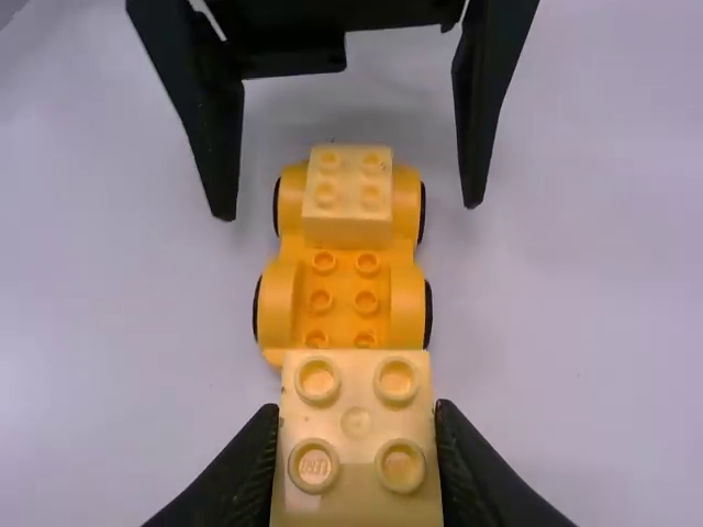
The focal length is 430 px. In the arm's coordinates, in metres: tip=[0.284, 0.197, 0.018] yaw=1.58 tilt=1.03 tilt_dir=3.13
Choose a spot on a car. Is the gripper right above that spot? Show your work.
Car: at (345, 292)
Where the gripper would land: (355, 426)
Gap right in the image ≈ -0.003 m
Gap up in the image ≈ 0.054 m
Image right, in the arm's axes = (cos(yaw), sin(yaw)) = (cos(1.58), sin(1.58)) = (-0.009, 1.000)
Image up, in the arm's axes = (-sin(yaw), cos(yaw)) = (-1.000, -0.009)
Move = gap right × image right + gap up × image up = -0.003 × (-0.009, 1.000) + 0.054 × (-1.000, -0.009) = (-0.054, -0.003) m
Target = tip + move = (0.284, 0.197) + (-0.054, -0.003) = (0.230, 0.194) m
Length of the move = √((-0.054)² + (-0.003)²) = 0.054 m
Lined up (within 0.02 m)? 0.054 ≥ 0.02, so no
